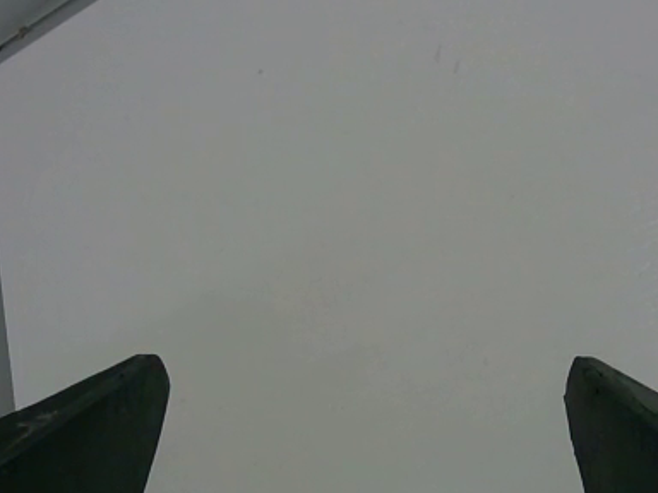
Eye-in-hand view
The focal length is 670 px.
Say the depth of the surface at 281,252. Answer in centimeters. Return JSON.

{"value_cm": 40.8}

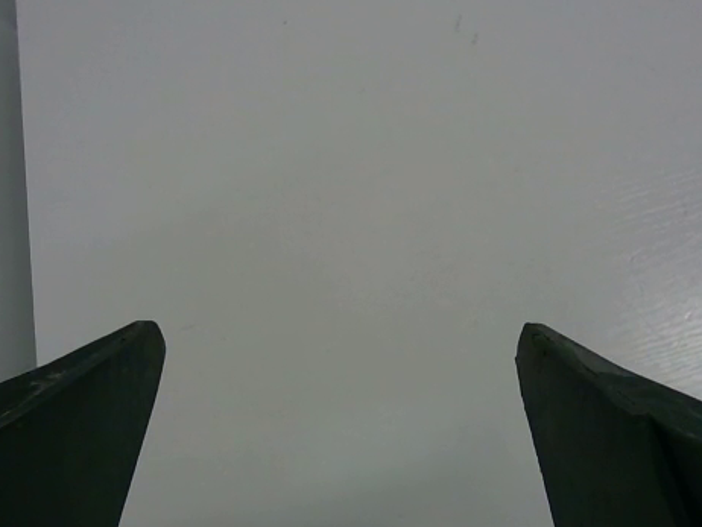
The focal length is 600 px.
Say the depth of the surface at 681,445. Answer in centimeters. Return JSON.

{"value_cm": 7.3}

